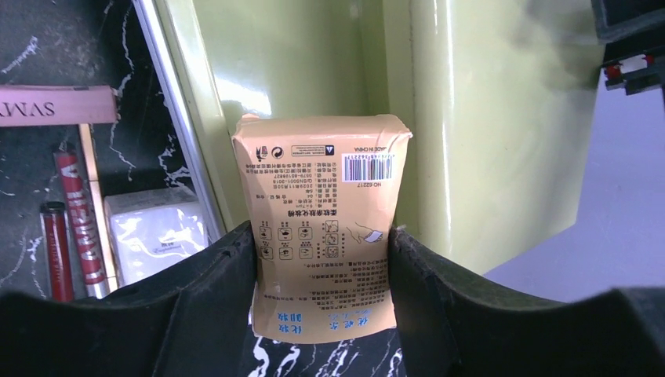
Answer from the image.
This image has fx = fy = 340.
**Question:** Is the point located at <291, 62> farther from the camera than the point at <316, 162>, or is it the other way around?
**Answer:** The point located at <291, 62> is further.

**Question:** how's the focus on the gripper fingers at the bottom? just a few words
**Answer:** blurry, out of focus

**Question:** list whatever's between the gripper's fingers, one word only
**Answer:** packet

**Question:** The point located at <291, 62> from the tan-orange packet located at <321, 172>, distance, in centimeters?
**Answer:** 14 cm or so.

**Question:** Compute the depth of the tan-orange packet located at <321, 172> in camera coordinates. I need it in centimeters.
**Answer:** Somewhere near 12 cm.

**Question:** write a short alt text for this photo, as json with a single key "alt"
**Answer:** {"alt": "a gripper holding a tan-orange packet over an open pale green box on a black marbled surface"}

